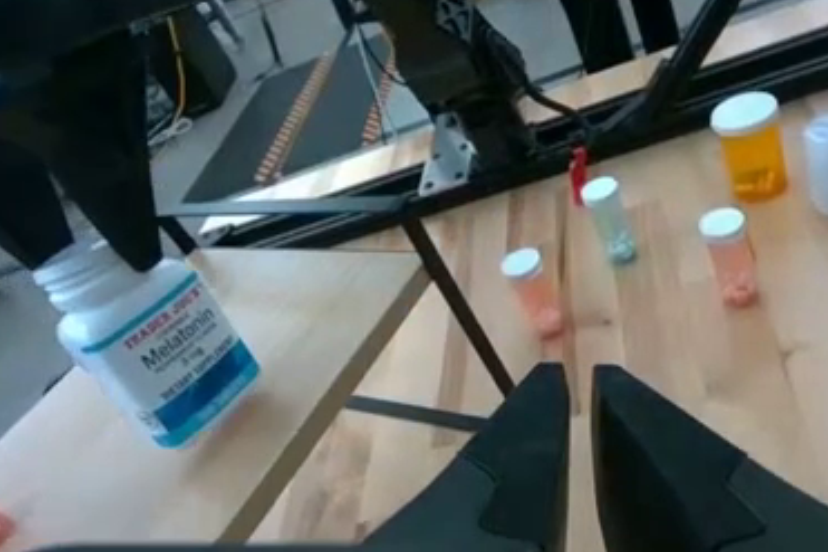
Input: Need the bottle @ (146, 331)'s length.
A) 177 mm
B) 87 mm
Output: B
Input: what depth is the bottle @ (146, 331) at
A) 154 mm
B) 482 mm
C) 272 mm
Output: C
